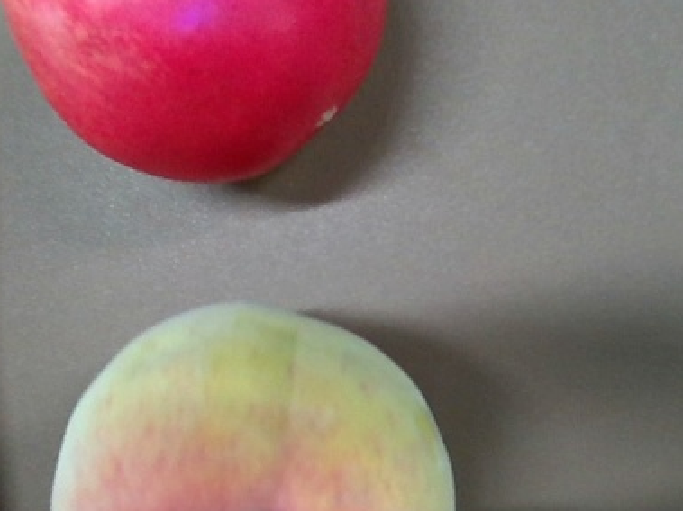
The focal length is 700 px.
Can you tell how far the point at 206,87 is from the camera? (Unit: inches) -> About 4.9 in
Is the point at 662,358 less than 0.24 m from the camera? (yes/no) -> Yes
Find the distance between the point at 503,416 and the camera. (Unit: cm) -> About 17.4 cm
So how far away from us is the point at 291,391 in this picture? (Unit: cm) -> About 12.8 cm
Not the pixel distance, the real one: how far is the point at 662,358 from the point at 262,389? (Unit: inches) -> About 3.9 in
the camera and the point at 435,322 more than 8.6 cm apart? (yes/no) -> Yes
